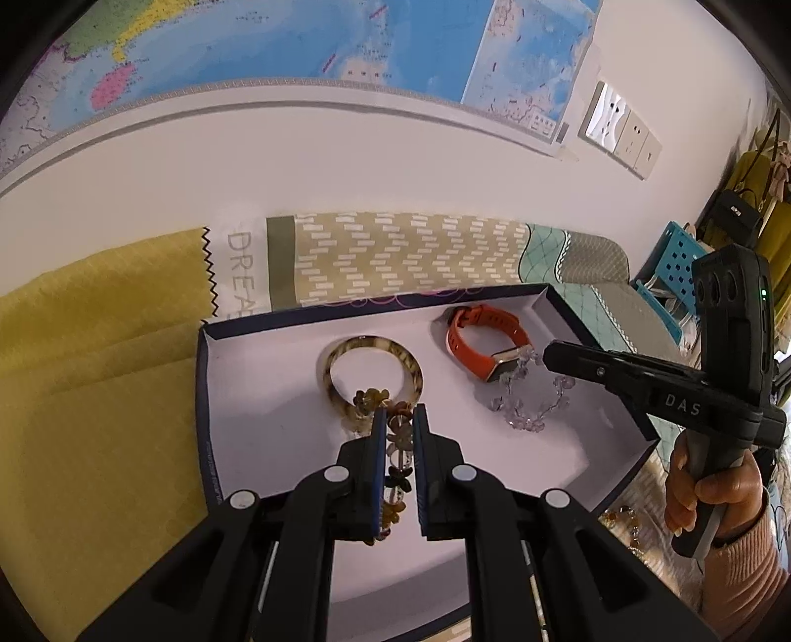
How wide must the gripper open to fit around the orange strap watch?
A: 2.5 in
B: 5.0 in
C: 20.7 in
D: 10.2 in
A
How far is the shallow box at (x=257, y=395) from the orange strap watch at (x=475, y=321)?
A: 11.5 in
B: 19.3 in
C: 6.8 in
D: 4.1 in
C
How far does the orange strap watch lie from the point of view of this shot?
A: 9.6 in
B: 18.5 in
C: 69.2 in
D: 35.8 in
A
